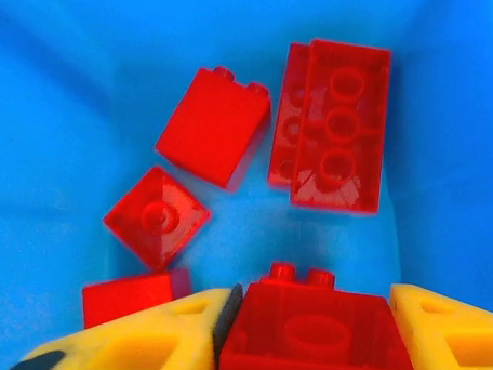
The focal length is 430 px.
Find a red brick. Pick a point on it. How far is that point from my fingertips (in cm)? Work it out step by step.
Where the fingertips would meet: at (310, 310), depth: about 9.3 cm
Red brick: at (316, 351), depth: about 7.1 cm
Forward = object depth - fingertip depth = 7.1 - 9.3 = -2.2 cm
Right of the fingertips: about 0.1 cm
Down from the fingertips: about -0.2 cm
Total distance = sqrt(forward^2 + right^2 + down^2) = sqrt((-2.2)^2 + 0.1^2 + (-0.2)^2) = 2.2 cm
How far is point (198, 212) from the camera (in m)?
0.177
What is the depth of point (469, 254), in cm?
11.7
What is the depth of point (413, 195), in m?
0.160
